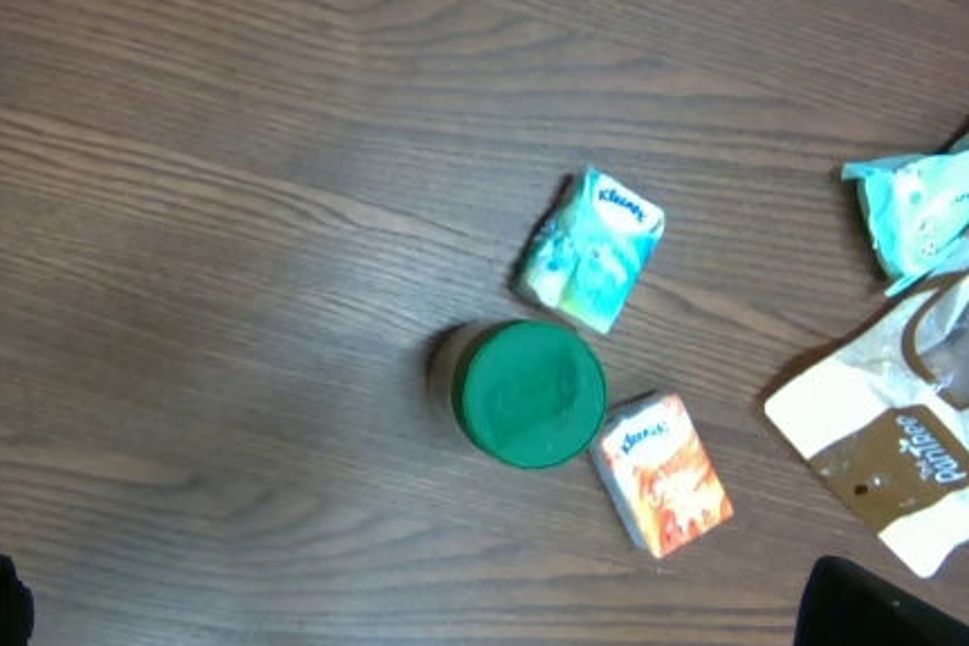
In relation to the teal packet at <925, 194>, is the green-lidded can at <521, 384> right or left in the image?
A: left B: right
A
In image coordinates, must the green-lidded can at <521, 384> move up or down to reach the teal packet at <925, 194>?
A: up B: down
A
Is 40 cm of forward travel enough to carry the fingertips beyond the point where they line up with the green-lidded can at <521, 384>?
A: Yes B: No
A
